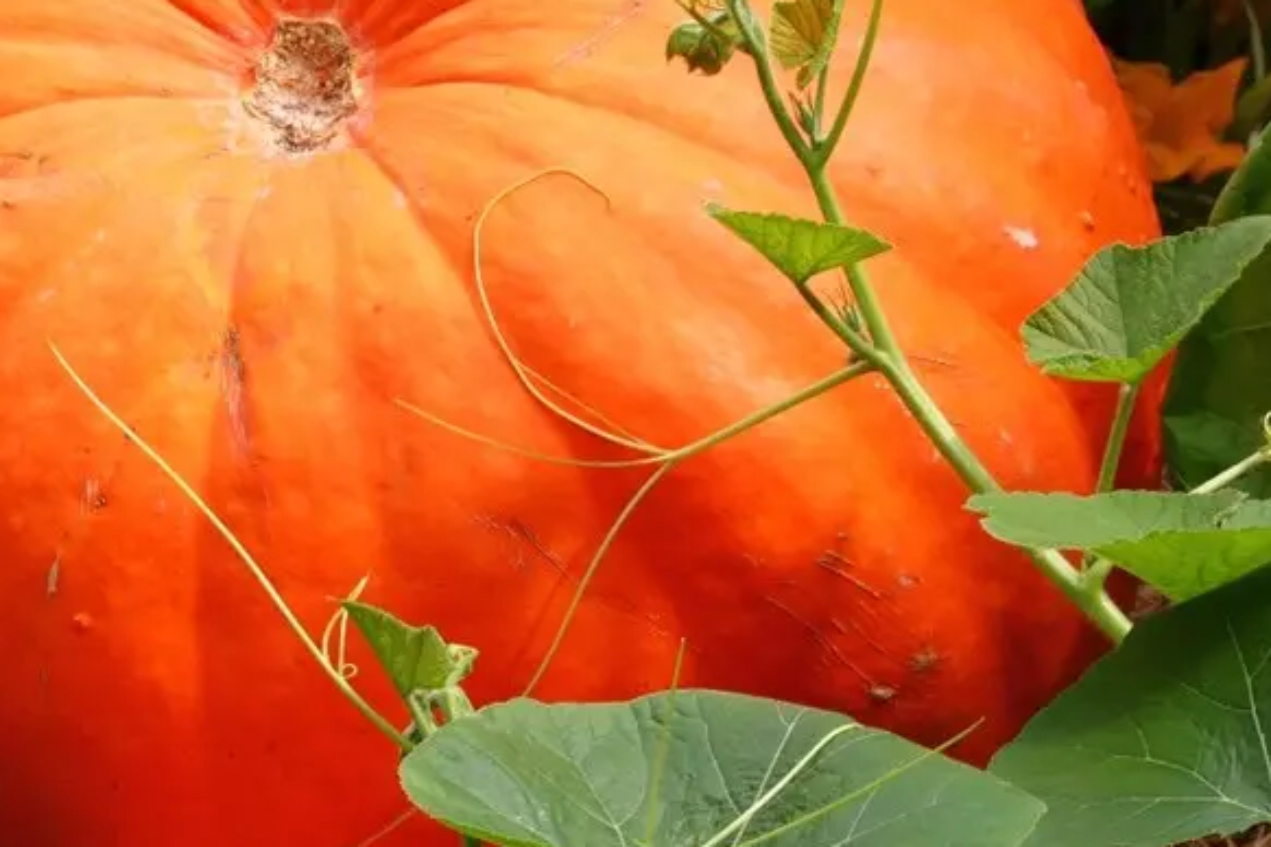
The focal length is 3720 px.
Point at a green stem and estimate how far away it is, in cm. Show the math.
Location: (892, 350)
Edges: (730, 5), (1110, 638)
Apparent size = √((1110 − 730)² + (638 − 5)²) = 738 px
Real size ≈ 25.3 cm
Distance = focal length × real size ÷ apparent size = 3720 × 25.3 ÷ 738 = 127.5 cm
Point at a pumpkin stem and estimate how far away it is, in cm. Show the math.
Location: (306, 86)
Edges: (293, 156), (315, 20)
Apparent size = √((315 − 293)² + (156 − 20)²) = 138 px
Real size ≈ 5.4 cm
Distance = focal length × real size ÷ apparent size = 3720 × 5.4 ÷ 138 = 145.6 cm
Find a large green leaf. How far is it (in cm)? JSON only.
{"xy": [739, 837], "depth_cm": 118.5}
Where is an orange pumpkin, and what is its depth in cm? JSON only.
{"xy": [319, 321], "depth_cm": 138.6}
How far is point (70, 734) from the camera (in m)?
1.408
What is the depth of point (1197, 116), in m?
1.876
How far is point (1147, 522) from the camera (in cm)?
121.5
